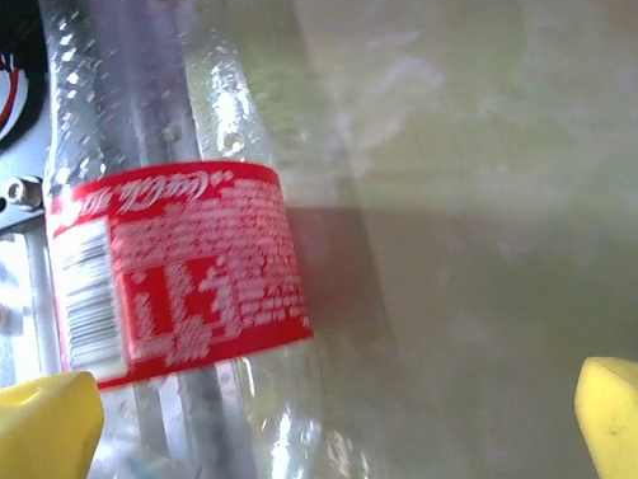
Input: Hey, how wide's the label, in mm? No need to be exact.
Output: The width of the label is 58 millimeters.
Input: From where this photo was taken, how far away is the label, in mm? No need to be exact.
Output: From the viewpoint of this photo, the label is 111 millimeters away.
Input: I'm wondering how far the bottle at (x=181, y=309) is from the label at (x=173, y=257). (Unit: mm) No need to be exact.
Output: The actual distance between the label at (x=173, y=257) and the bottle at (x=181, y=309) is close to 12 millimeters.
